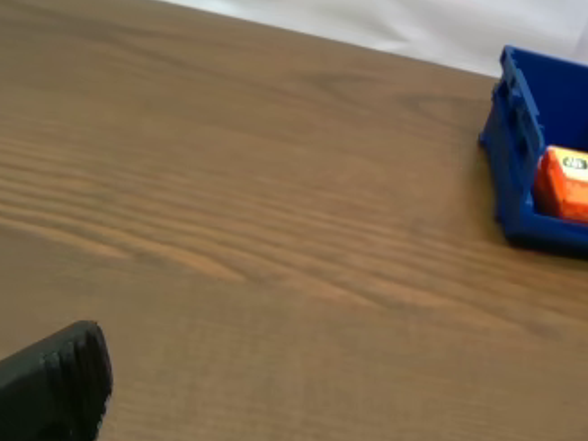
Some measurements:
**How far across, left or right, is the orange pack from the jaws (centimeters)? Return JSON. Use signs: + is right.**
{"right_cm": 11.1}

